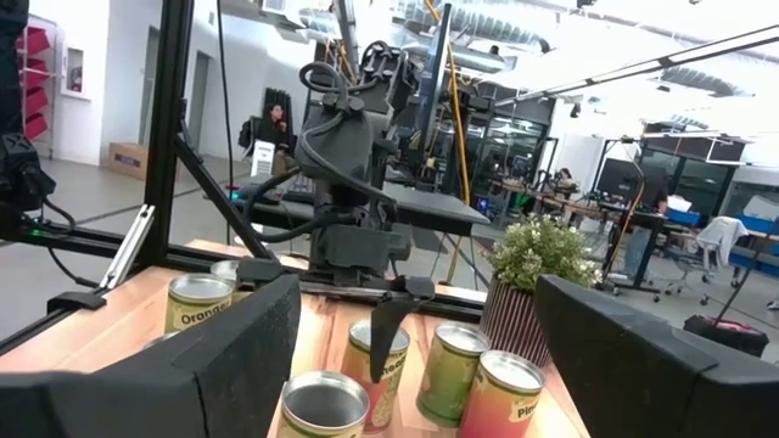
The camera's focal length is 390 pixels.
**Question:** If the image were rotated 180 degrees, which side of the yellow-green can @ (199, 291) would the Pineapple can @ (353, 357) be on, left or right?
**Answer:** Left.

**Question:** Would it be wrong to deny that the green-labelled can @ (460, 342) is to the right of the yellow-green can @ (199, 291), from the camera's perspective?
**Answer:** Yes.

